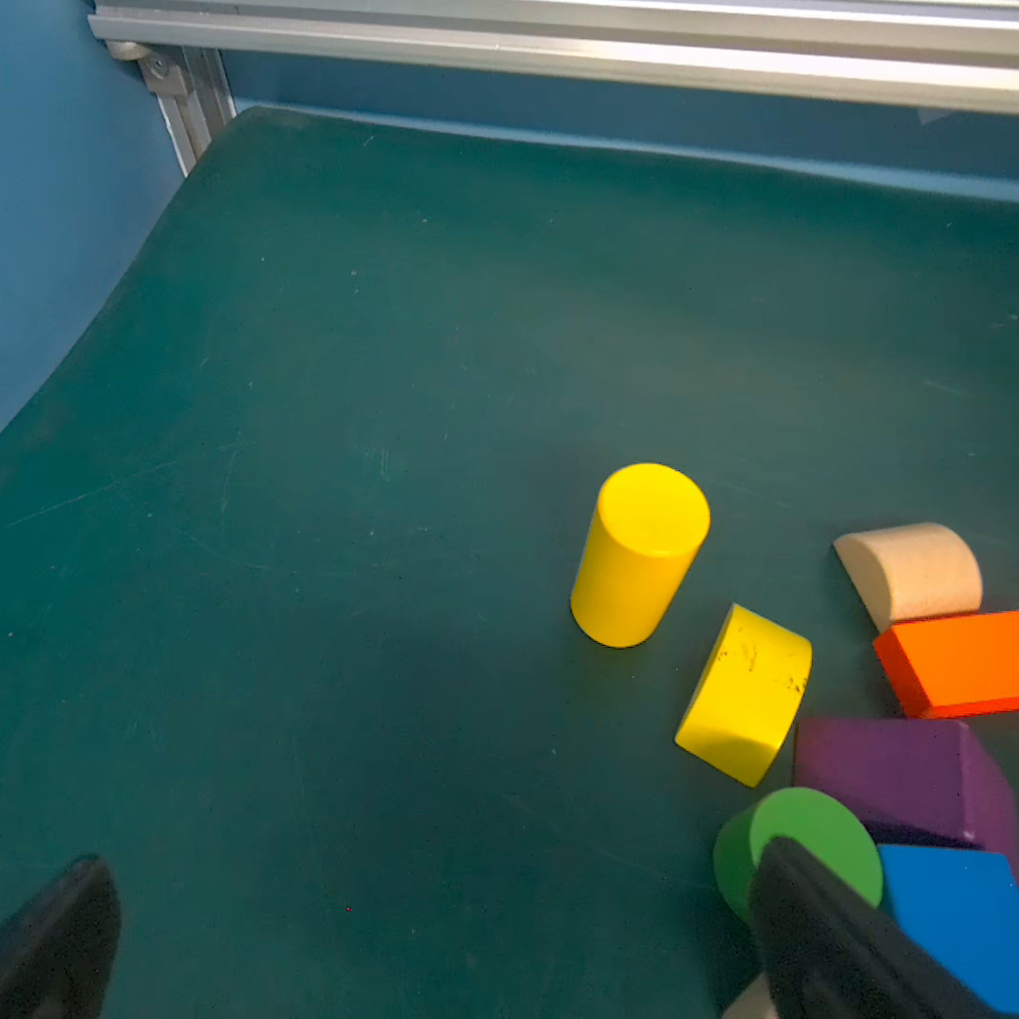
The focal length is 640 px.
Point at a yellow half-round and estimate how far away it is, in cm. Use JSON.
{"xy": [749, 692], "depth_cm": 18.8}
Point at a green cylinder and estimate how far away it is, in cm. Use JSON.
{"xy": [821, 822], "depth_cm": 15.5}
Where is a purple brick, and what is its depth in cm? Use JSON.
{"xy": [902, 777], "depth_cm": 16.8}
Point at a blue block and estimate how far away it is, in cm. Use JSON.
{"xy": [952, 906], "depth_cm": 14.5}
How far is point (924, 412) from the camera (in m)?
0.256
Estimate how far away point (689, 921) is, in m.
0.171
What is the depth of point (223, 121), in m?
0.418
